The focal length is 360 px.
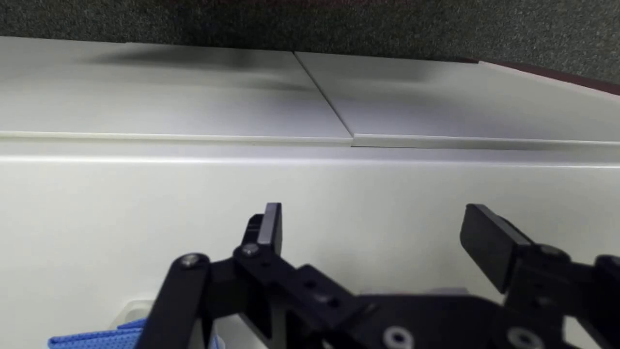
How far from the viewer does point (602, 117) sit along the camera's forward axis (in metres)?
0.445

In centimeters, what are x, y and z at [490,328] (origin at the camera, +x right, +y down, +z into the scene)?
(4.4, 3.7, 8.7)

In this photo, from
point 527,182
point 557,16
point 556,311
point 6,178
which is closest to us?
point 556,311

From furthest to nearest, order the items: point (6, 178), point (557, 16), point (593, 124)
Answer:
1. point (557, 16)
2. point (593, 124)
3. point (6, 178)

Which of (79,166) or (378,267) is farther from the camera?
(378,267)

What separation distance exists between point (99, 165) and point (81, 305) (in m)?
0.154

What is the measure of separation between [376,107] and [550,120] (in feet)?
0.673

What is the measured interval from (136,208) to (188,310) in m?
0.246

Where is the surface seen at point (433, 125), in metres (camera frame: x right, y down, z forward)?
(0.129, -0.052, 0.372)

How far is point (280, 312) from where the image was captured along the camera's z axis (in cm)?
9.5

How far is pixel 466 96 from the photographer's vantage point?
1.634 ft

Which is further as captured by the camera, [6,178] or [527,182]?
[527,182]

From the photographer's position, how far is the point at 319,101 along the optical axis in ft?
1.408

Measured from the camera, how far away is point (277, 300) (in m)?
0.094

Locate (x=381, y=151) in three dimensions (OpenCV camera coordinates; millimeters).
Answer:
(65, -22, 323)

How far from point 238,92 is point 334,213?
206mm

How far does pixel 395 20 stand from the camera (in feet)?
2.489

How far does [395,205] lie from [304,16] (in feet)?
1.791

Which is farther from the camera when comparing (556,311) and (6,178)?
(6,178)

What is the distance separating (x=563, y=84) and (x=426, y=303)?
0.704 m

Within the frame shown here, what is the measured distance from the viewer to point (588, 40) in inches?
32.53

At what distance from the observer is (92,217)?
0.301 m

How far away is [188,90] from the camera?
43.0cm
